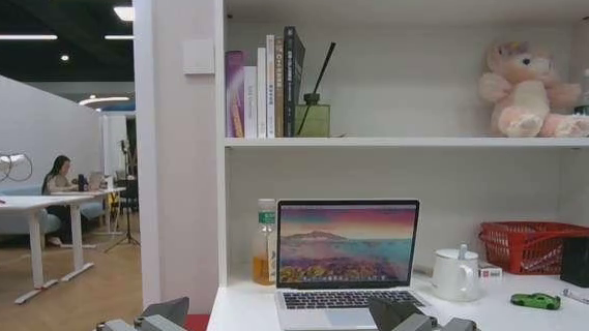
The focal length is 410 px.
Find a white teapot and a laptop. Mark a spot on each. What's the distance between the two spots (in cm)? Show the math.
White teapot: at (457, 274), depth ≈ 83.5 cm
Laptop: at (343, 263), depth ≈ 88.4 cm
Difference in the image plane ≈ 22.6 cm
Depth difference = 88.4 - 83.5 = 4.9 cm
Straight-line distance = √(difference in the image plane² + depth difference²) = √(22.6² + 4.9²) = 23.1 cm
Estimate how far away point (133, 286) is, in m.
3.529
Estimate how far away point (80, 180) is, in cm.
535.3
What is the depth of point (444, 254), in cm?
85.9
